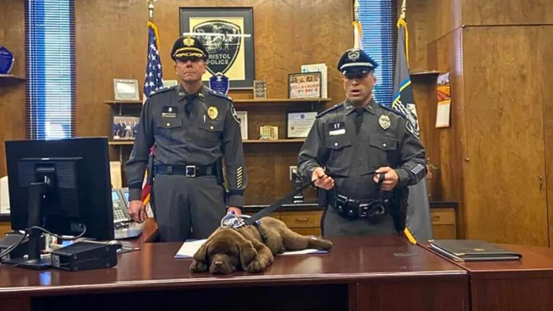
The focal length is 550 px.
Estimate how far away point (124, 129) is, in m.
4.297
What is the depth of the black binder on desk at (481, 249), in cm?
173.7
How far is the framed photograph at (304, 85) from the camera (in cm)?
439.1
